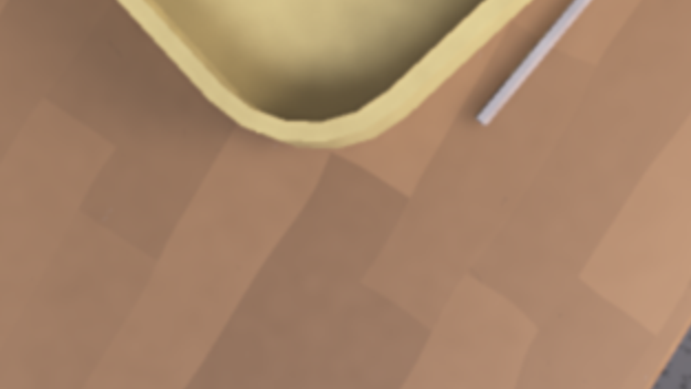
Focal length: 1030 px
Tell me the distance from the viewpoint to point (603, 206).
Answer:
37.4 centimeters
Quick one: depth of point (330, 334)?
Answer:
38.7 centimeters
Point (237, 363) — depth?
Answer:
39.1 centimeters
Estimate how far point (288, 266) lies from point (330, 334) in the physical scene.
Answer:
3.0 centimeters
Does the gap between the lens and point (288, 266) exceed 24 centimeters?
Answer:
yes
